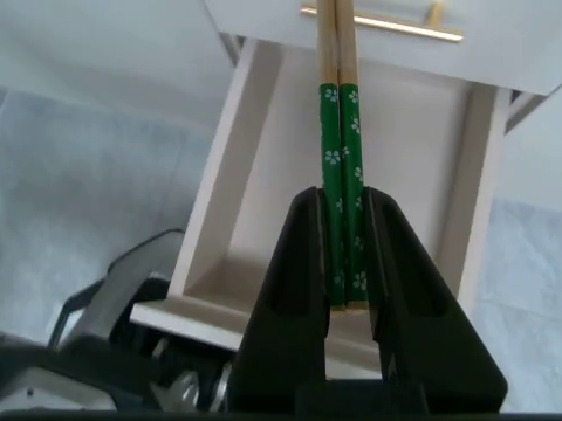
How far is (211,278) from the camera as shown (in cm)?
58.4

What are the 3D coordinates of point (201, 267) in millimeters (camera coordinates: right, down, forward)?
(-106, 78, 538)

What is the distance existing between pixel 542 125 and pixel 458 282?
0.812ft

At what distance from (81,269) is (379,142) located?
871mm

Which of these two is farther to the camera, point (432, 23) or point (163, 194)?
point (163, 194)

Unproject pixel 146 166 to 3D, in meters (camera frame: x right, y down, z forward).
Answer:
(-0.356, -0.118, 1.068)

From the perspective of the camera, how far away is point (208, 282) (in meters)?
0.576

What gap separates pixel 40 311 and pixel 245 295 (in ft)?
2.554

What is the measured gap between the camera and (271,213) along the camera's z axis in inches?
24.91

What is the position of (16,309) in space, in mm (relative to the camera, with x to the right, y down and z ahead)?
(-717, 270, 1114)

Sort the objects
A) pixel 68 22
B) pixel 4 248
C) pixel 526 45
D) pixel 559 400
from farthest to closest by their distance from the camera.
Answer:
pixel 4 248 → pixel 559 400 → pixel 68 22 → pixel 526 45

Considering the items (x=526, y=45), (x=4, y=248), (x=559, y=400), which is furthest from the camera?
(x=4, y=248)

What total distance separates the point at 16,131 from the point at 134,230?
0.462 metres

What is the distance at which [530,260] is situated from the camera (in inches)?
34.91

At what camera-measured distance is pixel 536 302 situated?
0.882 m

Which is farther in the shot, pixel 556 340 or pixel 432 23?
pixel 556 340

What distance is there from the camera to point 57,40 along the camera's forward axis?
602mm

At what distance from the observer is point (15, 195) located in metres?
1.127

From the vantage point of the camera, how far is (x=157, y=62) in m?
0.583

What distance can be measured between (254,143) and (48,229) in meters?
0.772

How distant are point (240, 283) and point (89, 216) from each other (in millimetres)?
650

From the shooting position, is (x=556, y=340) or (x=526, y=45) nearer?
(x=526, y=45)

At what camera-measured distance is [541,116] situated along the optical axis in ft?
1.536
